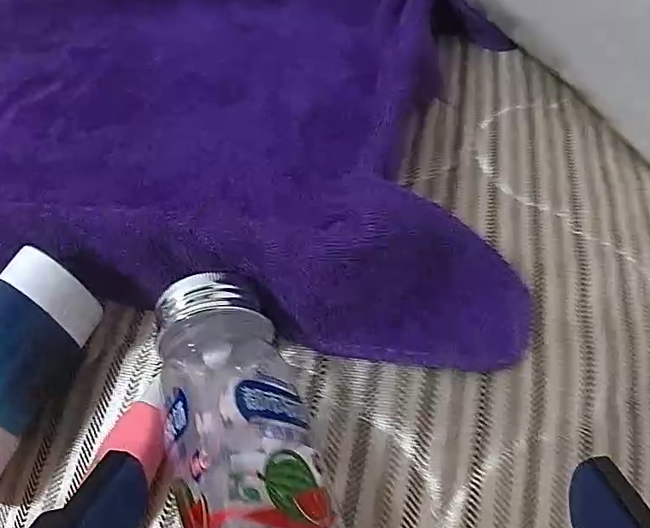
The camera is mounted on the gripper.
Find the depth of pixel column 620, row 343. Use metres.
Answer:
0.145 m
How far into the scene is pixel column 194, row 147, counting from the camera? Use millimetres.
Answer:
206 mm
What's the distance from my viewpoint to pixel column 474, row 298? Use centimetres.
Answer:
13.8 cm
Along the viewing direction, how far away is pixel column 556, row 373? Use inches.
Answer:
5.5 in
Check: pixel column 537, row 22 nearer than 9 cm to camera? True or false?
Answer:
False
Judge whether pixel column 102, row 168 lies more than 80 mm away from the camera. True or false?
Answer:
True
